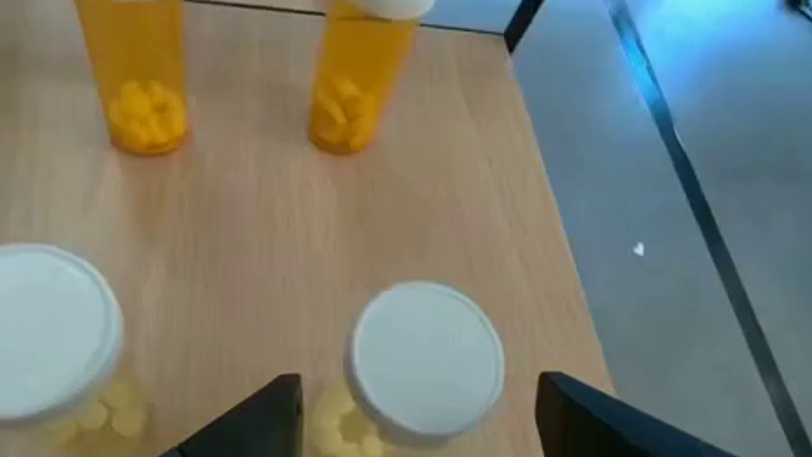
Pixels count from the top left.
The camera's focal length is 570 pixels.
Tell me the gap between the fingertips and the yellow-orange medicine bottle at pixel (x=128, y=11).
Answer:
102 millimeters
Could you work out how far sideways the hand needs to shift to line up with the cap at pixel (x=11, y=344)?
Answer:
left 60 millimeters
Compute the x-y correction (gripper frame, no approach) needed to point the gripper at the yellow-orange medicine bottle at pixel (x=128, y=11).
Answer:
left 63 millimeters / up 71 millimeters
